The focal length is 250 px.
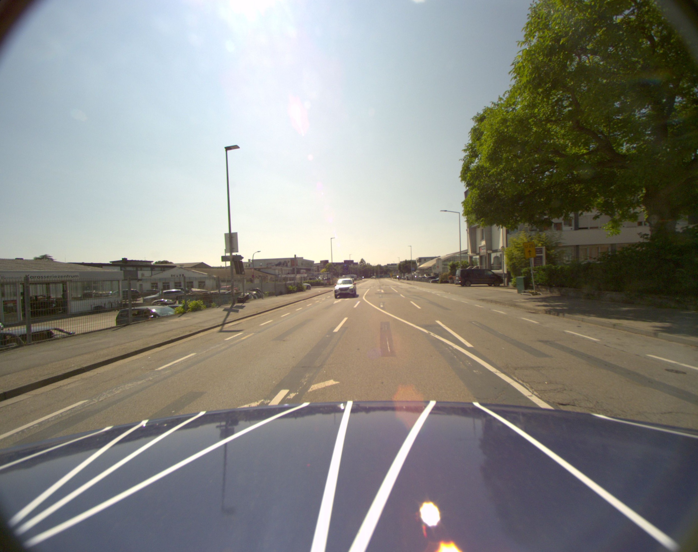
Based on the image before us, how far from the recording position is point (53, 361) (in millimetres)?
5329

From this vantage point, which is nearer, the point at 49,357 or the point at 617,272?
the point at 49,357

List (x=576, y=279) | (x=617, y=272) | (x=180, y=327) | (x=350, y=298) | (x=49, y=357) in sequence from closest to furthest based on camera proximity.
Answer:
1. (x=49, y=357)
2. (x=180, y=327)
3. (x=617, y=272)
4. (x=576, y=279)
5. (x=350, y=298)

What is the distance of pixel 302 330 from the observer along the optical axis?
317 inches

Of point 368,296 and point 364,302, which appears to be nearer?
point 364,302

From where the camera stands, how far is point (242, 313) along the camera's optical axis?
12.1 m

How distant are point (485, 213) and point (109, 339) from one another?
15077 mm

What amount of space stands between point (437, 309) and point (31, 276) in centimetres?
3555

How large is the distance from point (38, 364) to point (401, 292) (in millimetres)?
21150

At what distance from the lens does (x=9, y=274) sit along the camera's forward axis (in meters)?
21.5

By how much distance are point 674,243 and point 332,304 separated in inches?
549

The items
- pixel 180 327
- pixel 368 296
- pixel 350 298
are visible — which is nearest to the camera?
pixel 180 327

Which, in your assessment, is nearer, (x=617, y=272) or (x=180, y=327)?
(x=180, y=327)

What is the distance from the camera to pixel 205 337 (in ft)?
25.4

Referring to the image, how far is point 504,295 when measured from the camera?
55.2 ft

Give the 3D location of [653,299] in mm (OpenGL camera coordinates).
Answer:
(10335, -685, -8341)

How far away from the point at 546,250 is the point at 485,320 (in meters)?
20.5

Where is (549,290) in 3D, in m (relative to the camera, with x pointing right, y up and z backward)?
(10.81, -0.64, -13.29)

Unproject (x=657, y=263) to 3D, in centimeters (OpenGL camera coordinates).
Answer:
(1091, 54, -871)

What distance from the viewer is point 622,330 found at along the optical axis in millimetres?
6522

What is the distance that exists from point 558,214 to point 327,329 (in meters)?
11.5

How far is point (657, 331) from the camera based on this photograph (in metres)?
6.19

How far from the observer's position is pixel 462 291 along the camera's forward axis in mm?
22313
